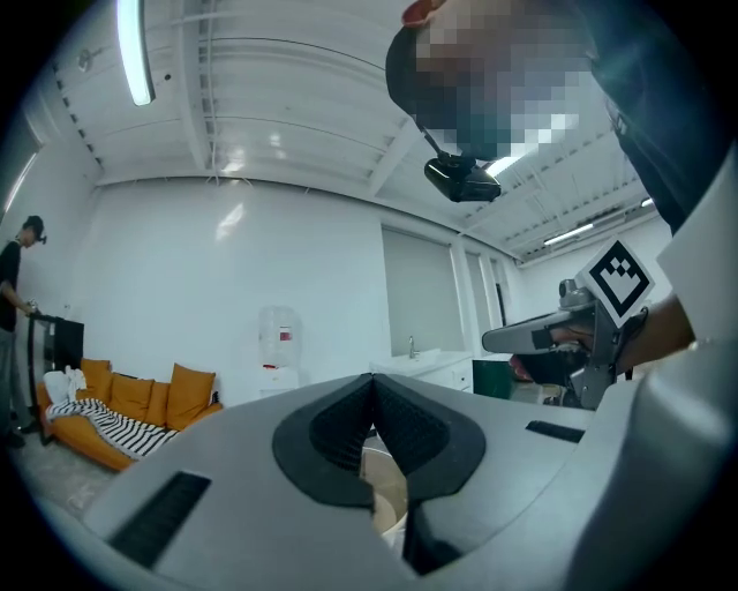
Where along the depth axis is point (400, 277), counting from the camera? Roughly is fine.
About 226 centimeters.
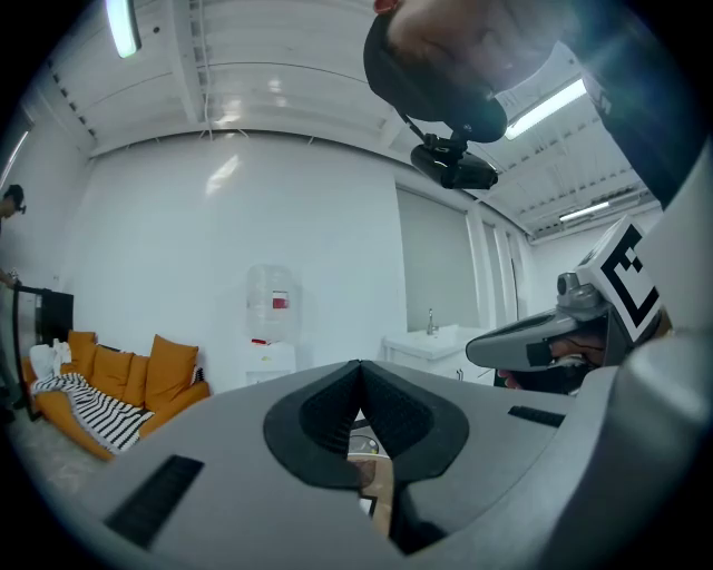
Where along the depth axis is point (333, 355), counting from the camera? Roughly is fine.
About 122 centimeters.
